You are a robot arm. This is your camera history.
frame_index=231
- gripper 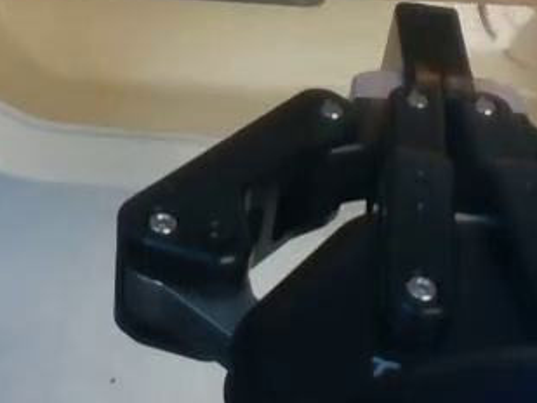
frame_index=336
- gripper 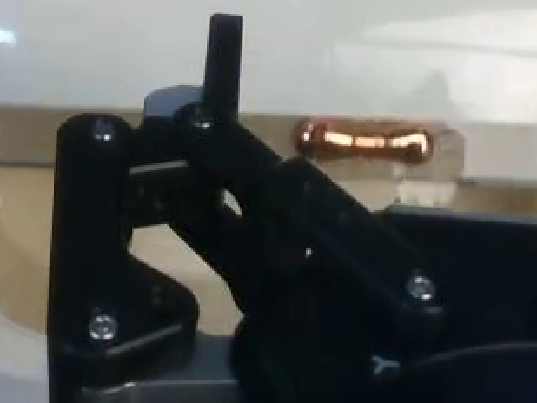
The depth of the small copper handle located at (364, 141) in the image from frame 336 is 325 millimeters.
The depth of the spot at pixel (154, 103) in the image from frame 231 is 485 millimeters.
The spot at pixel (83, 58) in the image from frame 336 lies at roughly 332 millimeters from the camera.
